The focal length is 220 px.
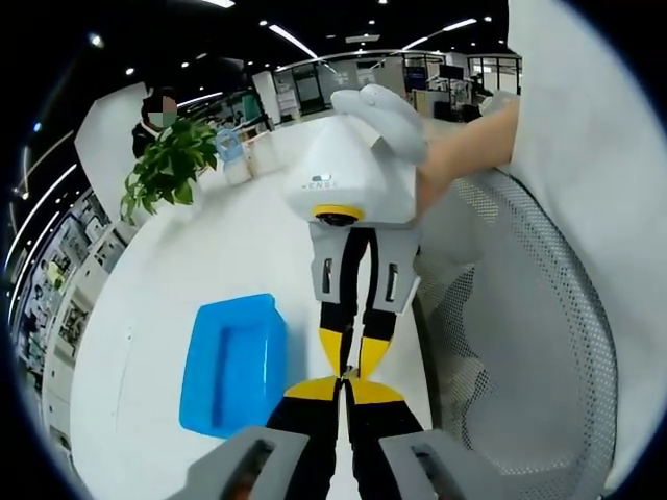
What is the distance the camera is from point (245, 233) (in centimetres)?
43.8

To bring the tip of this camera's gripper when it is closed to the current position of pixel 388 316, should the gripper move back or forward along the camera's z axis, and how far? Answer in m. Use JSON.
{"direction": "forward", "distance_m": 0.038}

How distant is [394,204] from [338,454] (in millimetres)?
227

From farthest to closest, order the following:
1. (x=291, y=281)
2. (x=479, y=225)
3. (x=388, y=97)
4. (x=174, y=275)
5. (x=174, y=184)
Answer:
(x=174, y=184) > (x=174, y=275) > (x=291, y=281) > (x=479, y=225) > (x=388, y=97)

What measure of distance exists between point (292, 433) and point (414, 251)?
5.03 inches

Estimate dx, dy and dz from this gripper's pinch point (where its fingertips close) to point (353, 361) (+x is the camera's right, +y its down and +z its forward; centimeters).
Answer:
(0.5, 4.5, 11.6)

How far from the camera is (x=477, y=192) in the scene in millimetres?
215

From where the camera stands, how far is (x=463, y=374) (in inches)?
7.89

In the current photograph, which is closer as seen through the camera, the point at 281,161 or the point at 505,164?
the point at 505,164

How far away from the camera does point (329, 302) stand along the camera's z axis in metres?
0.169

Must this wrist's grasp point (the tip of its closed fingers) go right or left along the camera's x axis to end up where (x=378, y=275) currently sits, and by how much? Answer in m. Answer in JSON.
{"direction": "right", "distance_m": 0.019}

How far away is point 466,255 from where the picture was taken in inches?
9.62

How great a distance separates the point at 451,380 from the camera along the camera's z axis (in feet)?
0.667

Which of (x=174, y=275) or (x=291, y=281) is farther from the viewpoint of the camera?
(x=174, y=275)

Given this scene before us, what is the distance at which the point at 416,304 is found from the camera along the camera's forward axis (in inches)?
11.29

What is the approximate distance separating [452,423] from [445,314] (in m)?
0.137

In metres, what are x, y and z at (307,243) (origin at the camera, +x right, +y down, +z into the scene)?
(-0.066, -0.046, 0.375)

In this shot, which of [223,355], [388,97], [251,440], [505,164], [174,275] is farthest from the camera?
[174,275]

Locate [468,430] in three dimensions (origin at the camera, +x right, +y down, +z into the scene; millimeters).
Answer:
(126, 166, 155)

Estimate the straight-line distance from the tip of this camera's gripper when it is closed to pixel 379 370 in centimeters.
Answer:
11.8

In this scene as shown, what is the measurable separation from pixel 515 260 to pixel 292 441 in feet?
0.723

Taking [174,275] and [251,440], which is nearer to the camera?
[251,440]

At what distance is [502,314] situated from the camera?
0.176 m

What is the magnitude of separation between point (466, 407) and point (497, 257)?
163 mm

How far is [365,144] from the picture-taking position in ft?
0.300

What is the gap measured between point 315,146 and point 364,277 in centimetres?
22.4

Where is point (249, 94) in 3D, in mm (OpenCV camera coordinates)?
(-847, -1538, 1325)
